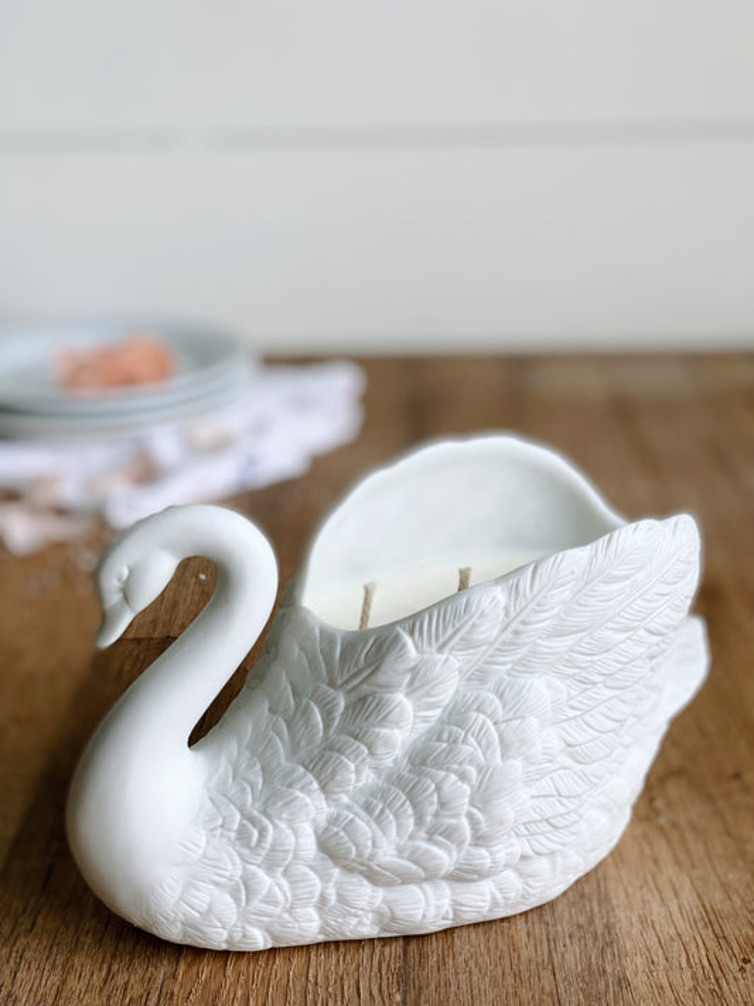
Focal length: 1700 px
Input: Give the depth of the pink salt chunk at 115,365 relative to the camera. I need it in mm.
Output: 1061 millimetres.
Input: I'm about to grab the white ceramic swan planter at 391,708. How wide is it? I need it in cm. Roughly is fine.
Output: 15 centimetres.
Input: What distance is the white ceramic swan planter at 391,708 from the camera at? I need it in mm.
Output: 536 millimetres.
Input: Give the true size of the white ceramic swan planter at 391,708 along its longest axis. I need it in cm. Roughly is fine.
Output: 22 centimetres.
